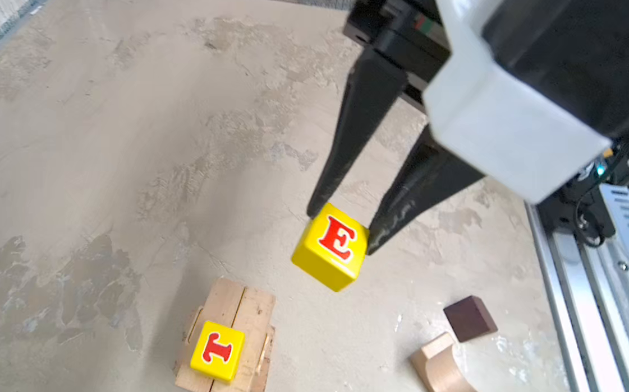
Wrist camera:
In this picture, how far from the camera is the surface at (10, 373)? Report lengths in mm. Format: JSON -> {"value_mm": 291}
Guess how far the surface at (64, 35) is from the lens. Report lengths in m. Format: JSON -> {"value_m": 0.514}
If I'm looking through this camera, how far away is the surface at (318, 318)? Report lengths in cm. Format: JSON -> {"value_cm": 35.0}
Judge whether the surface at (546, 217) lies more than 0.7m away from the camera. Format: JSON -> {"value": false}
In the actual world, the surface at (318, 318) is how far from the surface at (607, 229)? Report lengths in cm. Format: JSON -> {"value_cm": 32.1}
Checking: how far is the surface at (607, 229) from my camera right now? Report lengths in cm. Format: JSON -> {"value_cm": 43.2}
